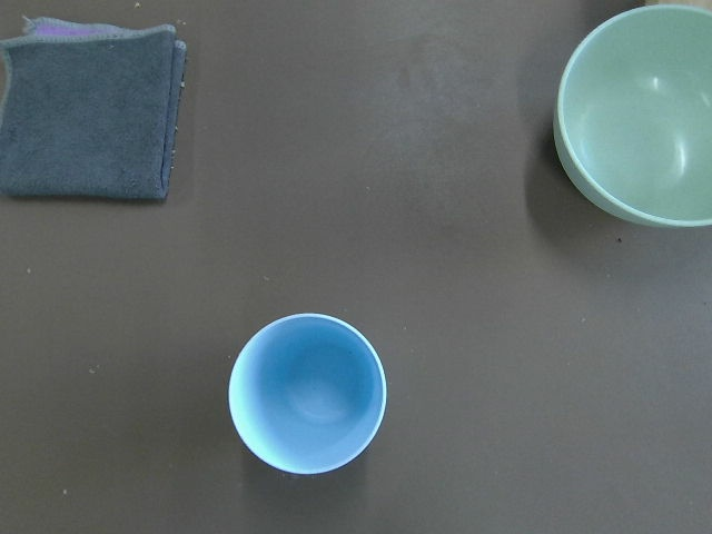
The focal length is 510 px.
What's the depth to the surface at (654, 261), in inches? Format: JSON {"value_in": 13.2}
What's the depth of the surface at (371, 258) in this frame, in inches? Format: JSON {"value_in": 13.5}
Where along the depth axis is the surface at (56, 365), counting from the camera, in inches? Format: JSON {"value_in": 13.5}
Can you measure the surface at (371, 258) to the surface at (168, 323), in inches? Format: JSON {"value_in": 5.6}
